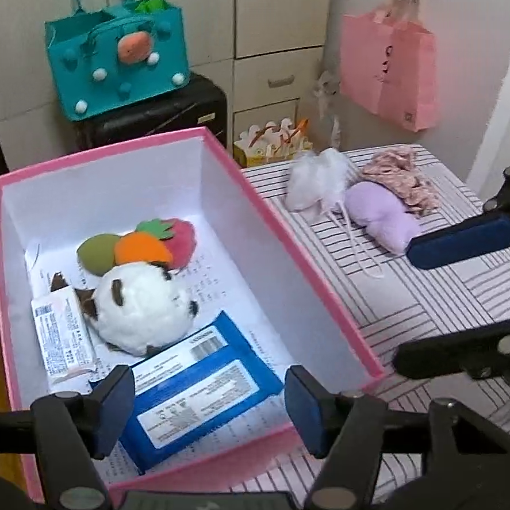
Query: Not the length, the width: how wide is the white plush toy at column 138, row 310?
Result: 2.9 in
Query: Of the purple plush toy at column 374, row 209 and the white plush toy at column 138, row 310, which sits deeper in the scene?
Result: the purple plush toy
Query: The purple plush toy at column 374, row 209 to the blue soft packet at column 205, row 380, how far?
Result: 10.4 in
